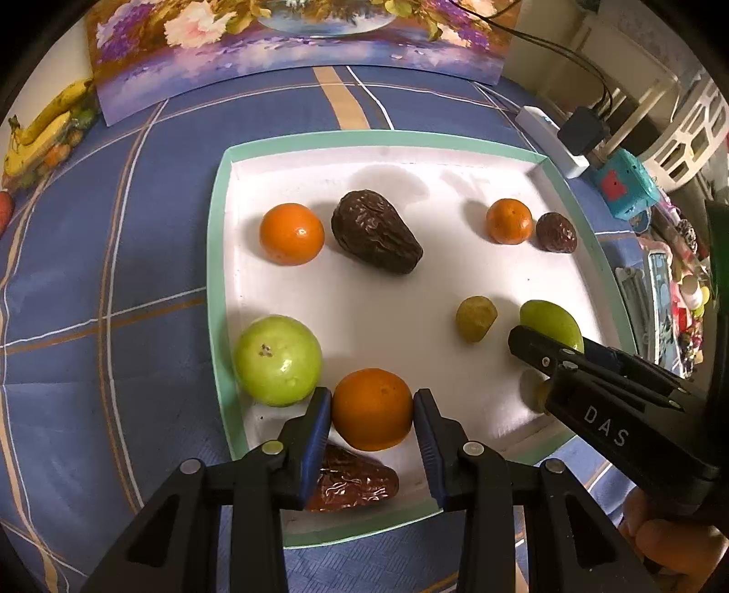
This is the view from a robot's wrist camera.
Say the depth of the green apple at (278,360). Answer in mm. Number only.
96

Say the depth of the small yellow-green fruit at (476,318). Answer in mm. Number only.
144

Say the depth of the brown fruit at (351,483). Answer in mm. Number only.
107

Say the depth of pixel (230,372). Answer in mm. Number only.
117

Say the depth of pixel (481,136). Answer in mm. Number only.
234

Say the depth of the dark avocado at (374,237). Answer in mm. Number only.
141

